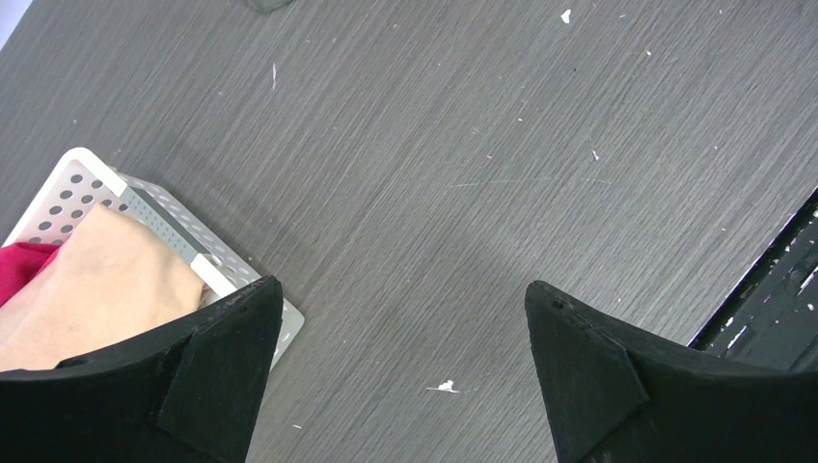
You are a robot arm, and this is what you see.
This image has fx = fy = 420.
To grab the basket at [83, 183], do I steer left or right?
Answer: left
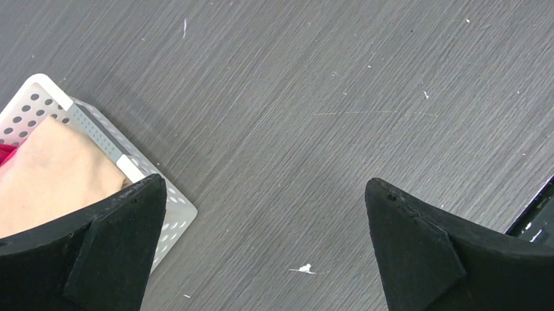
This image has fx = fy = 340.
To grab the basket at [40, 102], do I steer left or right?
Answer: left
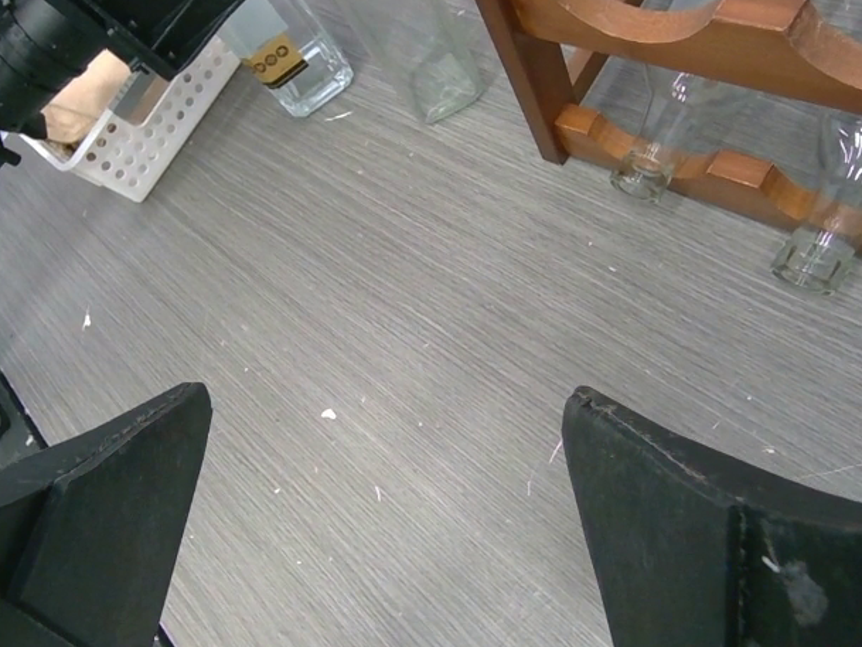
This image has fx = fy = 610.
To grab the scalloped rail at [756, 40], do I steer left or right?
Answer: right
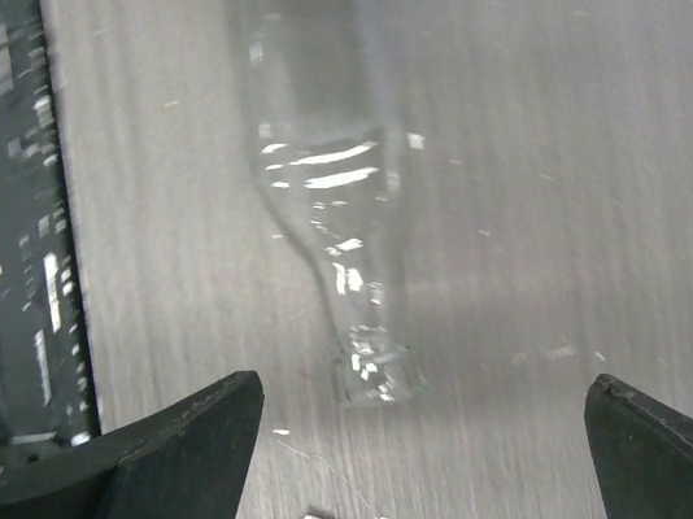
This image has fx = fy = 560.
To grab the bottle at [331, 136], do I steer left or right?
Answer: left
